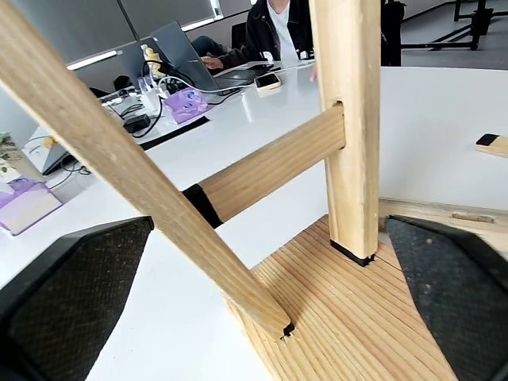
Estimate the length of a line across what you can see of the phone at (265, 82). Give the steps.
Physical span ≈ 8.5 cm
Edges: (256, 85), (278, 79)
Span in pixels = √((278 - 256)² + (85 - 79)²) = 23 px
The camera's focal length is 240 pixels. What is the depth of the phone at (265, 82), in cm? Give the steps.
Distance = focal length · physical span / span in pixels = 240 · 8.5 / 23 = 88.7 cm
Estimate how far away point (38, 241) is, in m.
0.429
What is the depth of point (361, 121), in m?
0.148
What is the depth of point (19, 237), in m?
0.455
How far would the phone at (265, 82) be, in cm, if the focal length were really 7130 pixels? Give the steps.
Distance = focal length · physical span / span in pixels = 7130 · 8.5 / 23 = 2635.0 cm
